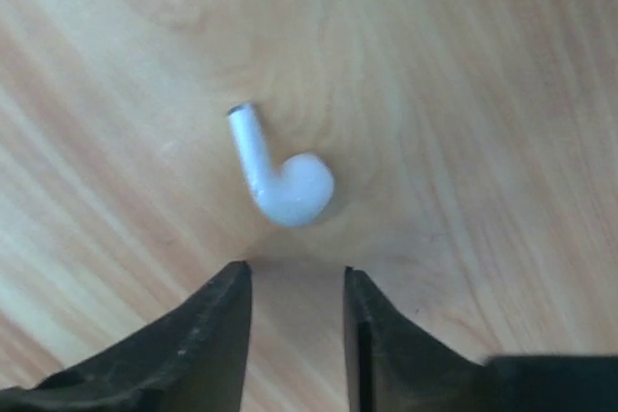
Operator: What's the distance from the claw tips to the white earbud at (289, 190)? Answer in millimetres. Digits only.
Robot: 26
